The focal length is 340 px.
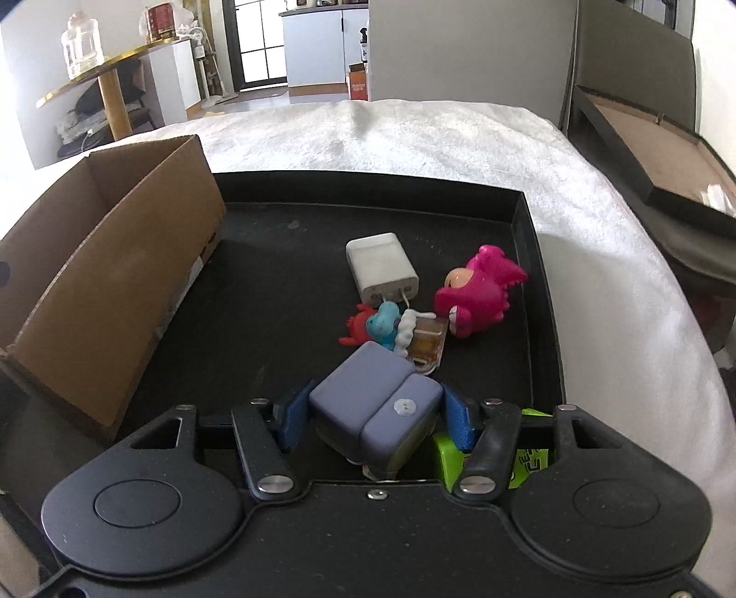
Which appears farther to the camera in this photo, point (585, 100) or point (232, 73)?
point (232, 73)

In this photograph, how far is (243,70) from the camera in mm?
2472

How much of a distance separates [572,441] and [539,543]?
1.45 inches

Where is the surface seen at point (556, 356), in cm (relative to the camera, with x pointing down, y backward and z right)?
(2.7, -14.8, 8.7)

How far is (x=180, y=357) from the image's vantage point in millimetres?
185

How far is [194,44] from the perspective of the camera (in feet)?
6.430

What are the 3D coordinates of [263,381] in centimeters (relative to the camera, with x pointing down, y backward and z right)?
(4.4, -17.6, -6.2)

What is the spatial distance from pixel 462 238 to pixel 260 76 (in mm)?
3251

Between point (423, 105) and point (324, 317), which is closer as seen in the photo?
point (324, 317)

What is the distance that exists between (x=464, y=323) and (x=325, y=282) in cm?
9.6

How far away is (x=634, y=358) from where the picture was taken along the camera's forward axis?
0.171 meters

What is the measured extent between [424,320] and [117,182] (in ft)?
0.925

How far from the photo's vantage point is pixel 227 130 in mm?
512

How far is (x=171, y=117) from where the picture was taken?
1384mm

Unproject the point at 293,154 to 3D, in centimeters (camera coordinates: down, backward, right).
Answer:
(-18.6, -40.2, -10.7)

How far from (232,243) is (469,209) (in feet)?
0.633

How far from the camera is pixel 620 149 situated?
1.239ft

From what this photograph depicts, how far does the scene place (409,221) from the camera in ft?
0.878

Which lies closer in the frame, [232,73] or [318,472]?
[318,472]

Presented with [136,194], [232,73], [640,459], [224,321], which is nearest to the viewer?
[640,459]

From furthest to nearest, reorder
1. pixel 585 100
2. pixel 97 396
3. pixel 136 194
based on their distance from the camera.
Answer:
pixel 585 100
pixel 136 194
pixel 97 396

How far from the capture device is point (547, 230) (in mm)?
268

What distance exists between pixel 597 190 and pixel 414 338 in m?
0.297
